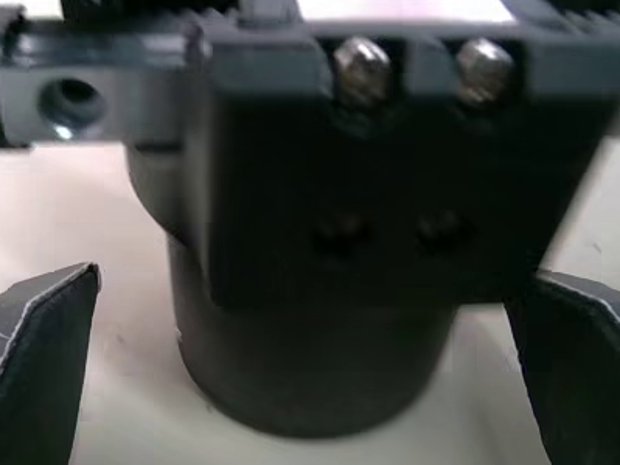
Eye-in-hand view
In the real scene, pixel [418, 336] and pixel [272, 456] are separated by 2.8 centimetres, point to point.
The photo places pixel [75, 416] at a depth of 8.7 centimetres.
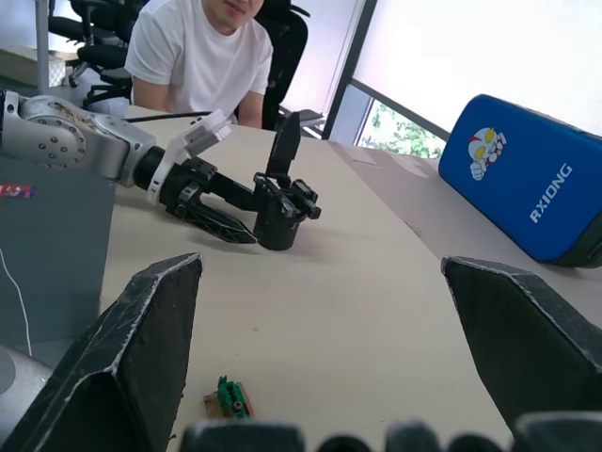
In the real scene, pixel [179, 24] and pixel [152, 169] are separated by 66.5 centimetres, point to point.
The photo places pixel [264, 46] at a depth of 95.4 centimetres.
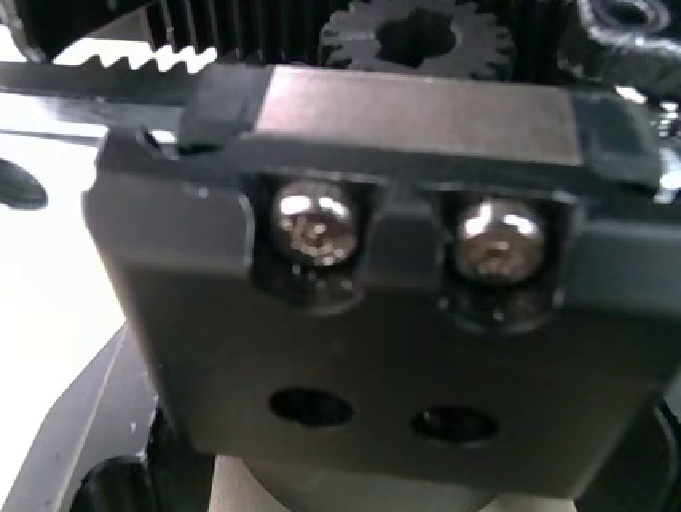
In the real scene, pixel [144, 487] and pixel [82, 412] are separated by 1.1 centimetres, point to point.
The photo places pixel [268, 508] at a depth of 8.5 centimetres.
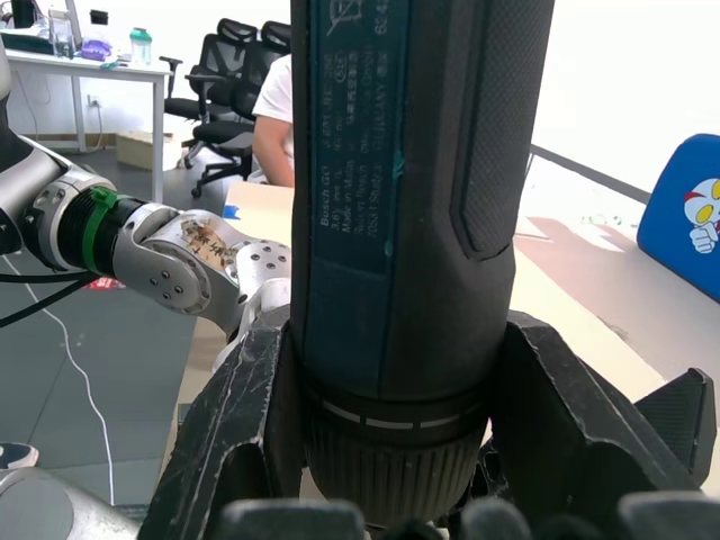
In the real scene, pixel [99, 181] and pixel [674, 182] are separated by 73.3 centimetres, point to point.
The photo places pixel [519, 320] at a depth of 7.9 centimetres.
